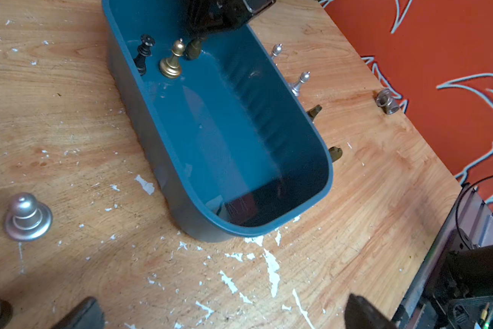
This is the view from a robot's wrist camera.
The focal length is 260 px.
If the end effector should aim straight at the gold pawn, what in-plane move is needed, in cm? That's 5.6 centimeters to the left and 5.1 centimeters up.
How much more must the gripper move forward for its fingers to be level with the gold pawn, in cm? Close to 23.6 centimeters.
